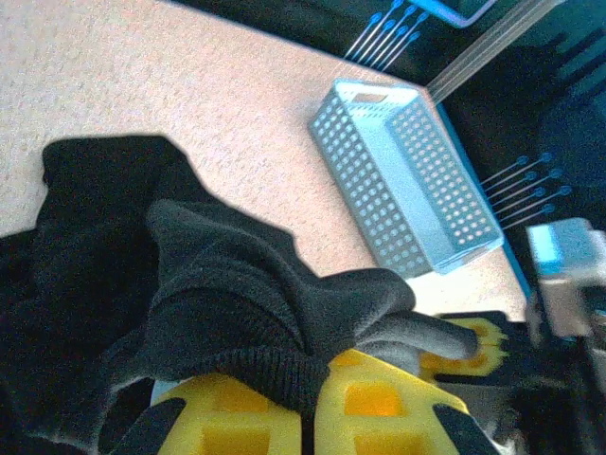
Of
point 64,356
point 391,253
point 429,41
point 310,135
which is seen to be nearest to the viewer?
point 64,356

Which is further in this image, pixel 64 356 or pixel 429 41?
pixel 429 41

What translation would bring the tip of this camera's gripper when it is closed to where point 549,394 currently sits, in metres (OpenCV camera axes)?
(0.115, 0.045, 0.079)

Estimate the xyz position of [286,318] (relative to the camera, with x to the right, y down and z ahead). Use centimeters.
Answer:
(-0.4, 2.1, 8.4)

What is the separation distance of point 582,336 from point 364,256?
34.8cm

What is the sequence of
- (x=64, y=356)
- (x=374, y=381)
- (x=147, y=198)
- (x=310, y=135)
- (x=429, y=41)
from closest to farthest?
(x=374, y=381), (x=64, y=356), (x=147, y=198), (x=310, y=135), (x=429, y=41)

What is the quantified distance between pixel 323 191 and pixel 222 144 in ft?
0.49

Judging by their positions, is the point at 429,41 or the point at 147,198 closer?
the point at 147,198

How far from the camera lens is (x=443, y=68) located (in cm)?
83.9

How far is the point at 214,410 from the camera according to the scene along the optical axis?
61 millimetres

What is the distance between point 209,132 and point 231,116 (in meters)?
0.05

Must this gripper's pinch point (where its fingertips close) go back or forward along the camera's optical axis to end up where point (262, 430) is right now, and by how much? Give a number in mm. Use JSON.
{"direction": "back", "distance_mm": 36}

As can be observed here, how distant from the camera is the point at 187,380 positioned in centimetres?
7.0

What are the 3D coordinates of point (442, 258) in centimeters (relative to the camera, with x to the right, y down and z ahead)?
(22.4, 5.0, 59.0)

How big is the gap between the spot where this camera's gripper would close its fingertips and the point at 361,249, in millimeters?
417

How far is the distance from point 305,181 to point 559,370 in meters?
0.37

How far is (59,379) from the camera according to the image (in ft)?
0.78

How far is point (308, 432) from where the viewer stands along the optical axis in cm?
6.1

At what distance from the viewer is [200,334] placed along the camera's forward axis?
80mm

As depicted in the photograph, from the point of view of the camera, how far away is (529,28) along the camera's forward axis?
72.4cm

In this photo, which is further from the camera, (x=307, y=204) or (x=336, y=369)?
(x=307, y=204)

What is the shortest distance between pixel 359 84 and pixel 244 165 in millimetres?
209

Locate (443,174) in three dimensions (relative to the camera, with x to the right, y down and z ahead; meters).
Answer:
(0.234, -0.086, 0.610)

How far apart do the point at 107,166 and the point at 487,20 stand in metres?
0.77

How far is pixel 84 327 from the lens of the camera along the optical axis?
0.868 ft

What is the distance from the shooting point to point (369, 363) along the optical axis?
7.7 cm

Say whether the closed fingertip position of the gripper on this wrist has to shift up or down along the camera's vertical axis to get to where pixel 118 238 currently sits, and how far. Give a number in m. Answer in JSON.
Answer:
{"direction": "up", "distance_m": 0.025}
